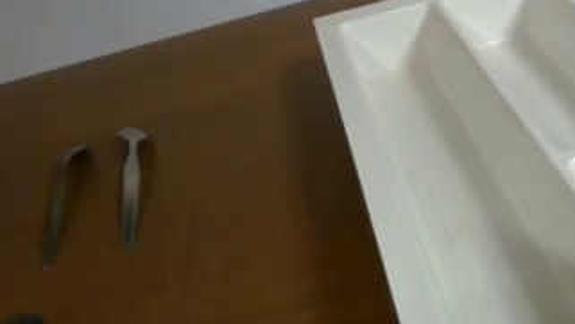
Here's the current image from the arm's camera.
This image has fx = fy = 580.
What's the depth to the surface at [223, 294]?
A. 16 cm B. 135 cm C. 67 cm D. 33 cm
D
Is the surface at [572, 249] further away from the camera than the surface at [0, 247]?
A. Yes B. No
B
I need the actual distance from the surface at [34, 126] to the surface at [0, 247], not the on-screen one.
A. 32 cm B. 16 cm
B
For this image, determine the depth of the surface at [34, 126].
A. 36 cm B. 24 cm C. 54 cm D. 83 cm
C
